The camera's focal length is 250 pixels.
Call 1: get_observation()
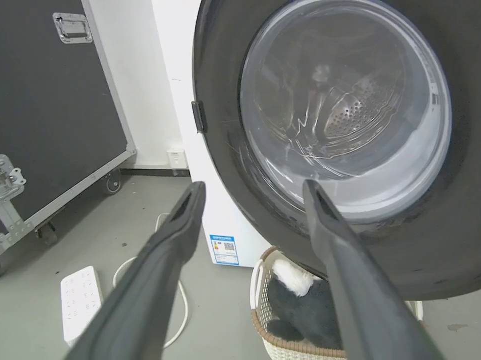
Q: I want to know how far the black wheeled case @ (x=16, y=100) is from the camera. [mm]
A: 755 mm
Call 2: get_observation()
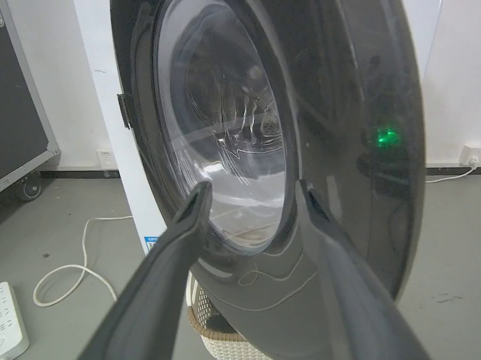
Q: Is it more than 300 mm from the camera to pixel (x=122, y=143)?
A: yes
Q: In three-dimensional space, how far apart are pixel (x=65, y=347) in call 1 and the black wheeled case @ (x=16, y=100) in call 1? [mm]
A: 712 mm
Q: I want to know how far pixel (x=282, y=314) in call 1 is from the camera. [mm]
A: 525 mm
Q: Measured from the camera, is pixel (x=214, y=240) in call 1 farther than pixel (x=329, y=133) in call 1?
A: yes
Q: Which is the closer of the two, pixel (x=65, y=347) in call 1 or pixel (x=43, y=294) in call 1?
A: pixel (x=65, y=347) in call 1
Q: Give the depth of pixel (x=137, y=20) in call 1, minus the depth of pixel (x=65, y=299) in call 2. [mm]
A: 295 mm
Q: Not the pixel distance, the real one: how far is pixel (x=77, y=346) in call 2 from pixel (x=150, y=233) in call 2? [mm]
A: 280 mm
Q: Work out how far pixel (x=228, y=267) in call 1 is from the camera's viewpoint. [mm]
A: 731 mm
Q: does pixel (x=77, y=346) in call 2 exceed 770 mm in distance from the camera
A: no
